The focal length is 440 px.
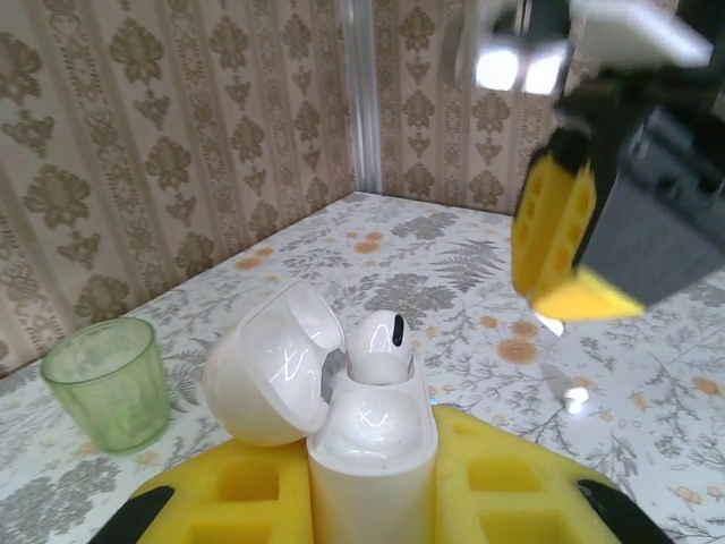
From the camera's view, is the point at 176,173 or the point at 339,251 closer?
the point at 176,173

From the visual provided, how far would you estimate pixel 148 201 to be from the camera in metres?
0.578

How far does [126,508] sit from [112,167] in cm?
57.1

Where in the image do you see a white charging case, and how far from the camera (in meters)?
(372,448), 0.067 meters

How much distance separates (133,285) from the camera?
0.584 meters

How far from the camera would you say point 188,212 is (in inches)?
24.85

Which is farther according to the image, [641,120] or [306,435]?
[641,120]

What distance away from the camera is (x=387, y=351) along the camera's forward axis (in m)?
0.095

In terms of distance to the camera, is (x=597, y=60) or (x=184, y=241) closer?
(x=597, y=60)

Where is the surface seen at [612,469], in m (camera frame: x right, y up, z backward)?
(0.184, -0.147, -0.326)

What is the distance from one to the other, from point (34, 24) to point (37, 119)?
0.299ft

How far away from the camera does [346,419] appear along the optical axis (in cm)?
7.1

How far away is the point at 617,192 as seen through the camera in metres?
0.148

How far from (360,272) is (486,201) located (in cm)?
34.5

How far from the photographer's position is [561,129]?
193 mm

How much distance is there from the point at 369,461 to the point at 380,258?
0.589m

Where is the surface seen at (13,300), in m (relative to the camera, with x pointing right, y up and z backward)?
(-0.384, -0.031, -0.475)

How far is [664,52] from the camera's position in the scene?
142mm
